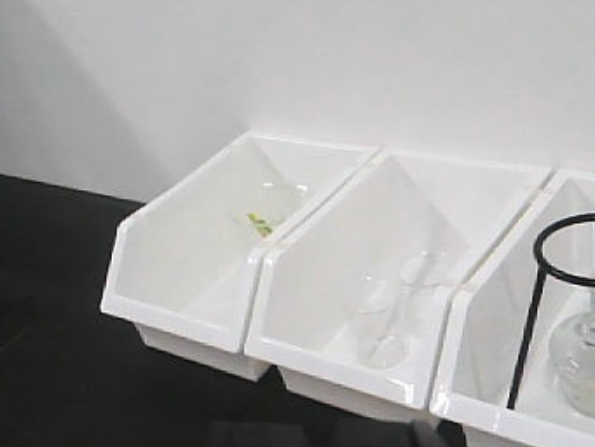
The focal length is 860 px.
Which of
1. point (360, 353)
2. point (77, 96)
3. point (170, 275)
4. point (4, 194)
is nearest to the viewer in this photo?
point (360, 353)

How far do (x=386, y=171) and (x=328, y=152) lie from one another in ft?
0.23

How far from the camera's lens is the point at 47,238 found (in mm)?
980

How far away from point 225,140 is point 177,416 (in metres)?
0.31

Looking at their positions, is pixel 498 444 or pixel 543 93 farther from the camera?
pixel 543 93

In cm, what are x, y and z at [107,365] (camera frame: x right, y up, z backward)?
(-16.7, -12.5, -75.3)

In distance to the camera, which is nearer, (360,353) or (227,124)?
(360,353)

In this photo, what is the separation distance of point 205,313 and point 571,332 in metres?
0.34

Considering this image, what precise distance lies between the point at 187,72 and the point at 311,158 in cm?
16.0

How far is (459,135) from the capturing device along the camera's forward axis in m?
0.71

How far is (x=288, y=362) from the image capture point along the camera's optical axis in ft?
2.03

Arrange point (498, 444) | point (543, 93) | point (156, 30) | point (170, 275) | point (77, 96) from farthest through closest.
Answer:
1. point (77, 96)
2. point (156, 30)
3. point (170, 275)
4. point (543, 93)
5. point (498, 444)

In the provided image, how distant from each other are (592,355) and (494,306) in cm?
7.3

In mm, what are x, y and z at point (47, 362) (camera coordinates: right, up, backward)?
(-224, -125, -775)

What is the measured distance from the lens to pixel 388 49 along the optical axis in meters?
0.71

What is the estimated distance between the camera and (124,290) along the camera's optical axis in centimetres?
73.3

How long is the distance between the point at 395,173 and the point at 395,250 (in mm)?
69

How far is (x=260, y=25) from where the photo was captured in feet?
2.54

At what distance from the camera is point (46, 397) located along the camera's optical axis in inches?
28.81

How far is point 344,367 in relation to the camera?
59.1 cm

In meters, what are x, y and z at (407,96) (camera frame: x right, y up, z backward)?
(0.093, 0.107, -0.725)

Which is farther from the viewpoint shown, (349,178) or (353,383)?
(349,178)

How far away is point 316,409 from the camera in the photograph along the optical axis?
25.71 inches
